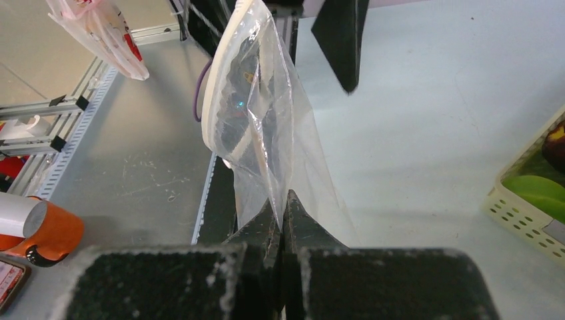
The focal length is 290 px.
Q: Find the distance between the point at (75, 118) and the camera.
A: 0.683 m.
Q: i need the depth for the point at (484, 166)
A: 0.421 m.
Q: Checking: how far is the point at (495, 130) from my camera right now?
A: 0.447 m.
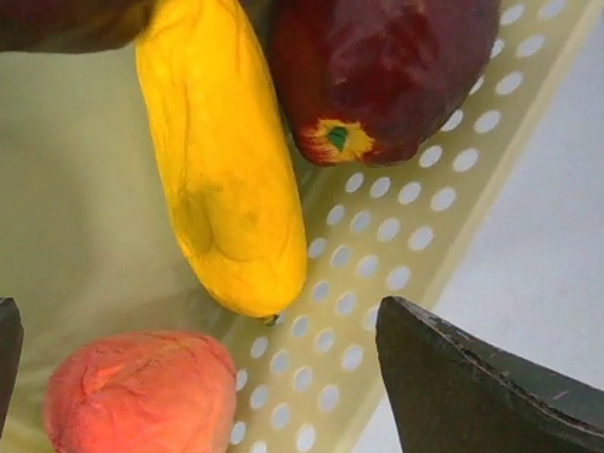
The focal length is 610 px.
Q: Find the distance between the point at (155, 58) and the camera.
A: 0.182 m.
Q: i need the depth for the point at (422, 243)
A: 0.200 m.
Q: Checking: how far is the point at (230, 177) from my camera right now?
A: 0.188 m.
